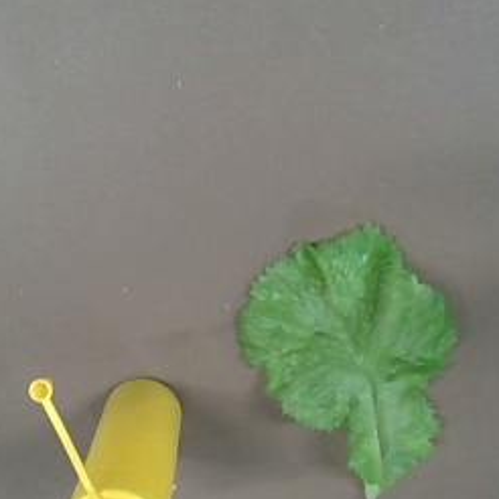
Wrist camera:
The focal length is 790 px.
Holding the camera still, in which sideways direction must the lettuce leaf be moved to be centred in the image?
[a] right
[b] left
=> [b] left
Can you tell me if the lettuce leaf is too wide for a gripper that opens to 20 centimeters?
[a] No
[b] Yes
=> [a] No
